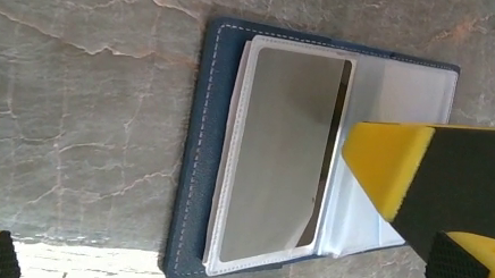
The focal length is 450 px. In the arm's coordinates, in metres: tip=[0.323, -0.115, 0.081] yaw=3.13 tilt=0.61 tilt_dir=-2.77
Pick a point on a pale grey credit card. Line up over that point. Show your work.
Pale grey credit card: at (277, 144)
Where the gripper would land: (108, 149)
Error right in the image ≈ 0.066 m
Error up in the image ≈ -0.010 m
Image right, in the arm's axes = (cos(yaw), sin(yaw)) = (cos(3.13), sin(3.13)) = (-1.000, 0.012)
Image up, in the arm's axes = (-sin(yaw), cos(yaw)) = (-0.012, -1.000)
Move = error right · image right + error up · image up = 0.066 · (-1.000, 0.012) + (-0.010) · (-0.012, -1.000) = (-0.066, 0.011) m
Goal = tip + move = (0.323, -0.115) + (-0.066, 0.011) = (0.257, -0.104) m
Distance to move = √((-0.066)² + 0.011²) = 0.067 m
Lined up before the move (within 0.02 m)? 0.067 ≥ 0.02, so no
